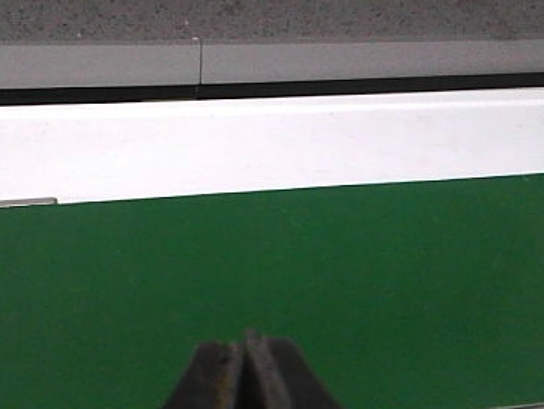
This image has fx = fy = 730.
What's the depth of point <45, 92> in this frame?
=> 57.0 cm
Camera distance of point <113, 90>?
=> 58.2 cm
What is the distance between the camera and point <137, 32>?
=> 53.6 cm
